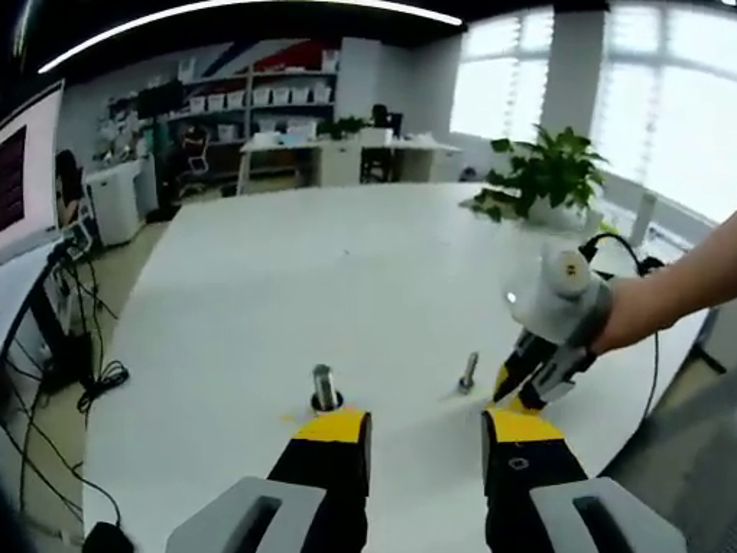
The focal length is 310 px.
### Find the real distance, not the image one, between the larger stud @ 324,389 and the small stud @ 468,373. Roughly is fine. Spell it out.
One hundred sixty-two millimetres.

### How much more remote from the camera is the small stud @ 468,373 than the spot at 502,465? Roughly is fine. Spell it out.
Two hundred fifty-six millimetres.

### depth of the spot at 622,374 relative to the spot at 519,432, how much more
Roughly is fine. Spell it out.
Two hundred forty-six millimetres.

